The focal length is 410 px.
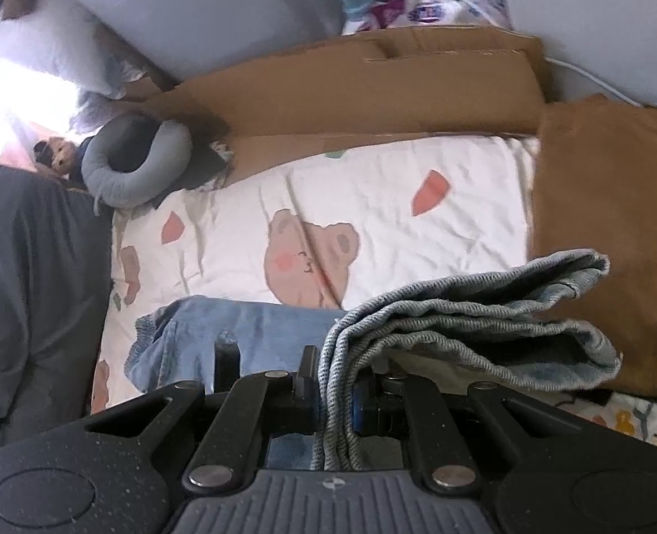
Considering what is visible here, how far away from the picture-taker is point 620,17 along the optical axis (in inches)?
11.71

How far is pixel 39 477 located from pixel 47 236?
101.0cm

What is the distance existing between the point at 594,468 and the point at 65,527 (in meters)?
0.08

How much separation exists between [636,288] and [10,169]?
1.20 metres

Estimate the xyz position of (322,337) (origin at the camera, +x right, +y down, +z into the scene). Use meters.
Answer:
(-0.009, 0.102, 0.590)

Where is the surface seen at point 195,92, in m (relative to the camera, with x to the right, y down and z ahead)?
(-0.289, -0.374, 0.795)

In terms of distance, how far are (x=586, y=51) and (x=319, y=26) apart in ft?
1.38

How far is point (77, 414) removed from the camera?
87.2 cm

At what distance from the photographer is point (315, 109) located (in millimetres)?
712

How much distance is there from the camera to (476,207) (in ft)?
1.81

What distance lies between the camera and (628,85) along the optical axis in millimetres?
376

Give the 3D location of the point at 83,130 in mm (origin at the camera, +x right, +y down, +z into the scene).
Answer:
(-623, -342, 864)

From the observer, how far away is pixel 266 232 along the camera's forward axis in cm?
75.4

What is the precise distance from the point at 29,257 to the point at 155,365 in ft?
1.44

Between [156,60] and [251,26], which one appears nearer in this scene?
[251,26]

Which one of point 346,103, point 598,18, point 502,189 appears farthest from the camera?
point 346,103

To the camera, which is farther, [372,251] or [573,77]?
[372,251]

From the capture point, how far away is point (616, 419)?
35.6 cm

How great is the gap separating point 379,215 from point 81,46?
0.72m

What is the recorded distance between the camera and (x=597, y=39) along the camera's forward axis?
0.34 meters

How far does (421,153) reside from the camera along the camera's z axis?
634mm

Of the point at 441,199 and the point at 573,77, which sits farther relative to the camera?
the point at 441,199

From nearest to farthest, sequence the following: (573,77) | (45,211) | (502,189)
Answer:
(573,77)
(502,189)
(45,211)
